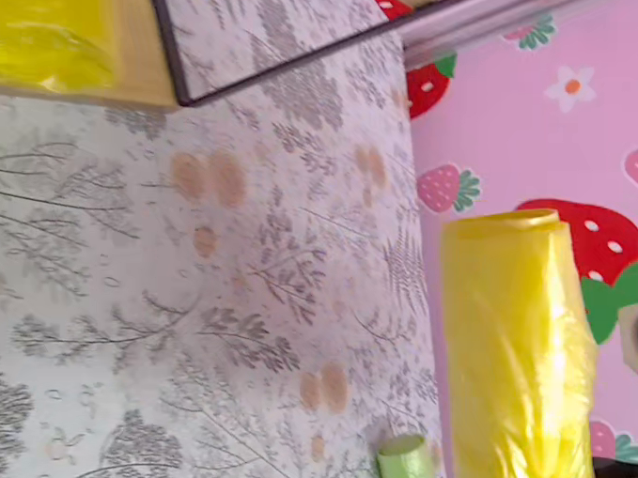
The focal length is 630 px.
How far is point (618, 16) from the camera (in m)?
0.78
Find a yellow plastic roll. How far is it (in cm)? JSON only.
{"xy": [513, 311], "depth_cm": 21.5}
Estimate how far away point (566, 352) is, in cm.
21.9
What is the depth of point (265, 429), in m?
0.41
